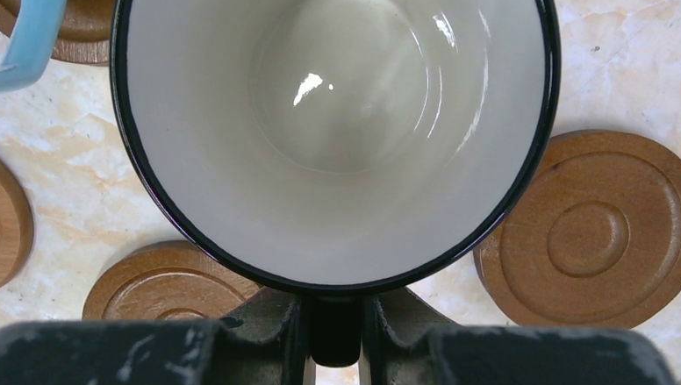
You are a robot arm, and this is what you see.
I need to know if the spot at pixel x=70, y=84 is closer than 10 inches to the camera. Answer yes or no.
Yes
How far is the spot at pixel x=577, y=181 from where the picture was taken? Give it in inches. Leave out the unit.
7.0
The spot at pixel x=294, y=304 vs the spot at pixel x=613, y=160: is the first one nearer the camera? Answer yes or no.
Yes
Which object, the spot at pixel x=612, y=162 or the spot at pixel x=450, y=102, has more distance to the camera?
spot at pixel x=612, y=162
What is the depth value of the spot at pixel x=102, y=59? Give it in inches. Leave out the unit.
6.9
Kindly provide the distance between the spot at pixel x=294, y=304 and the spot at pixel x=450, y=102. Give it in inches. Leave out the unit.
3.0
Q: distance between the spot at pixel x=613, y=160 and the spot at pixel x=102, y=59? Give it in inches. Leave out the unit.
9.5
